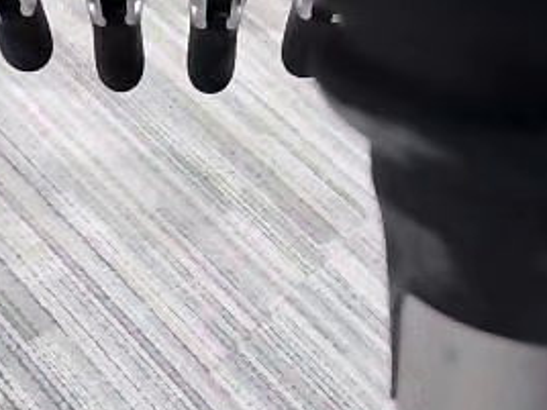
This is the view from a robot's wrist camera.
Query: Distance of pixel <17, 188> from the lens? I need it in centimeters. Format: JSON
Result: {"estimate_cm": 58.8}
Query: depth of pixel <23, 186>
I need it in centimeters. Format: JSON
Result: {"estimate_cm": 59.2}
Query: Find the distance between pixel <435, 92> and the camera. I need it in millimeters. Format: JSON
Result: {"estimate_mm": 65}
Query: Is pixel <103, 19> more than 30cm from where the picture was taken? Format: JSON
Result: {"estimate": false}
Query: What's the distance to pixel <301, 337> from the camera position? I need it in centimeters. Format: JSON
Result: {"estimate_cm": 61.1}
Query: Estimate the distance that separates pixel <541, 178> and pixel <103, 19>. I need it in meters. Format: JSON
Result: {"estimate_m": 0.139}
